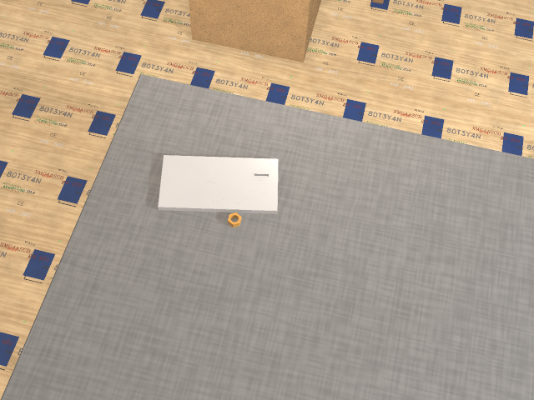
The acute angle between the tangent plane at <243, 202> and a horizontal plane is 0°.
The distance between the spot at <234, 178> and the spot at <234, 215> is 5.6 centimetres.
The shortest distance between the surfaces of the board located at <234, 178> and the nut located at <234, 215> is 0.4 centimetres.
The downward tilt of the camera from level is 60°.
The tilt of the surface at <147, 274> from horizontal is 0°.
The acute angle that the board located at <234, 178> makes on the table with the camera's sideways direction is 1°.
